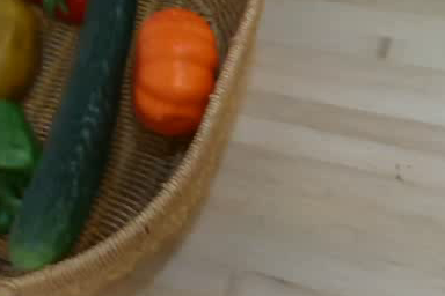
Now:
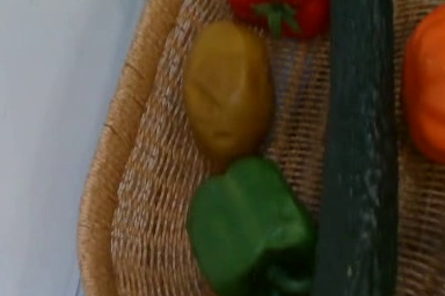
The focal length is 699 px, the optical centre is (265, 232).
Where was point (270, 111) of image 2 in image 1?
[31, 71]
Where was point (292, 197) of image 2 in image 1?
[27, 133]
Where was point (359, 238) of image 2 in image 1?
[66, 164]
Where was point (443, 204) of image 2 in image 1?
[153, 164]
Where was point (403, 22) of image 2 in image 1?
hidden
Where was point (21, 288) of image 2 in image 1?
out of view
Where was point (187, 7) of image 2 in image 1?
out of view
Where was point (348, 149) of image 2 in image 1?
[74, 101]
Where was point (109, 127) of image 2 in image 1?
out of view
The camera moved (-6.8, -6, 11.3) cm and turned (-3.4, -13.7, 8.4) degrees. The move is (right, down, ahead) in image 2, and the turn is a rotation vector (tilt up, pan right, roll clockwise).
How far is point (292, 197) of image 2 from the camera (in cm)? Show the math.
Same point in image 1: (27, 133)
Lens distortion: small
Corrected for the turn = (27, 133) rotated by (3.4, 13.7, -8.4) degrees = (187, 119)
Parallax in x = 187 − 292 = -105 px
Pixels from centre = 187 − 265 = -78 px
Depth = (focal length × move right − pixels from centre × move ahead) / parallax = (699 × (-6.8) − (-78) × 11.3) / (-105) = (-4753.2 − (-881.4)) / (-105) = -3871.8 / (-105) = 36.9 cm
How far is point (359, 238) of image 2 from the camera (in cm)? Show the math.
Same point in image 1: (66, 164)
Lens distortion: small
Corrected for the turn = (66, 164) rotated by (3.4, 13.7, -8.4) degrees = (227, 142)
Parallax in x = 227 − 359 = -132 px
Pixels from centre = 227 − 265 = -38 px
Depth = (focal length × move right − pixels from centre × move ahead) / parallax = (699 × (-6.8) − (-38) × 11.3) / (-132) = (-4753.2 − (-429.4)) / (-132) = -4323.8 / (-132) = 32.8 cm
